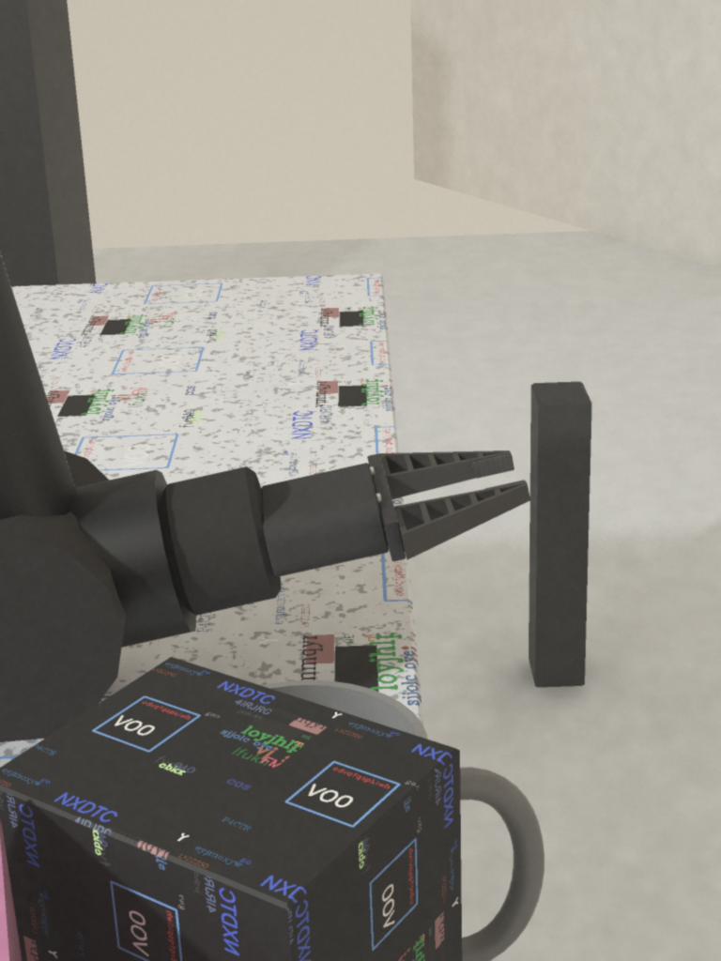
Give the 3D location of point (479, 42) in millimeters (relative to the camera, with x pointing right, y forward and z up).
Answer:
(395, 5004, 1457)

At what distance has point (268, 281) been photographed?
1388 millimetres

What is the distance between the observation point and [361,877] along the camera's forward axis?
316 mm

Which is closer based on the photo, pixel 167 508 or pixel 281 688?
pixel 281 688

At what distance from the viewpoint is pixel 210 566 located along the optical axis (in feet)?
2.056

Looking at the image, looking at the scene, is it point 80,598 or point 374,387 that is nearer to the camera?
point 80,598

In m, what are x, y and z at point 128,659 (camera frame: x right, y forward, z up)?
(-0.113, 0.730, -0.087)

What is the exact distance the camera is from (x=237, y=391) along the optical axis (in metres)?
1.097

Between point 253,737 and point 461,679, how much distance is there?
5.972 ft

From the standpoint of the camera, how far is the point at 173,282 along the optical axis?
1.396m

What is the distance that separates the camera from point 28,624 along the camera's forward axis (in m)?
0.605

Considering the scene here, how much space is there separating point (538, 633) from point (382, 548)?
1485mm

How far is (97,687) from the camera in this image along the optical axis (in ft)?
2.031

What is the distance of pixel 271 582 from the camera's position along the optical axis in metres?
0.636

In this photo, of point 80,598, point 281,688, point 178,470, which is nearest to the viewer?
point 281,688

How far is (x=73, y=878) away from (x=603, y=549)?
2.256 m

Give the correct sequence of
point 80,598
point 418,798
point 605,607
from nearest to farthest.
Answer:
point 418,798 → point 80,598 → point 605,607

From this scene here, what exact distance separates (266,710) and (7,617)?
0.270m

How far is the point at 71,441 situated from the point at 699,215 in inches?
137.86

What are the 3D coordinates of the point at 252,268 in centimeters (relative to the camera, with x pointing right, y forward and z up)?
(-31.7, 439.5, 61.8)

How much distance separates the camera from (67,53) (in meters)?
3.133

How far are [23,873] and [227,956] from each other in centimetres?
5.9

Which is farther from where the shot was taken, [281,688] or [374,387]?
[374,387]
